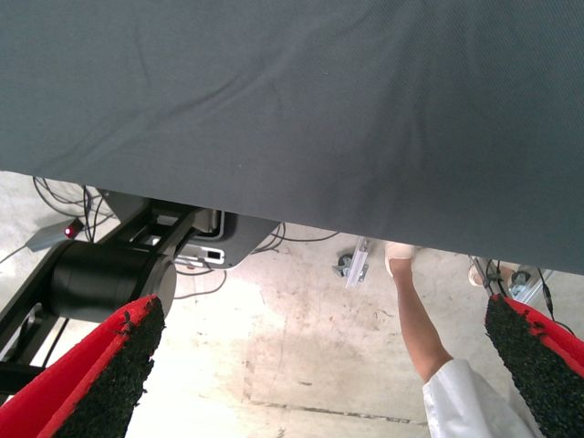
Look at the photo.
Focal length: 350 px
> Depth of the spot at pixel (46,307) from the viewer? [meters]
0.511 m.
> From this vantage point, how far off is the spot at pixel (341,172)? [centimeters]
23.5 cm.
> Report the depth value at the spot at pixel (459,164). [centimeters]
22.7 cm.
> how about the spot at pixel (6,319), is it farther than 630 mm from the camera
No.
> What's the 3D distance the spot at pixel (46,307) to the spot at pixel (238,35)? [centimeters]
51.6 cm.
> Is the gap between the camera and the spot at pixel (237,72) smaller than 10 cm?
No.
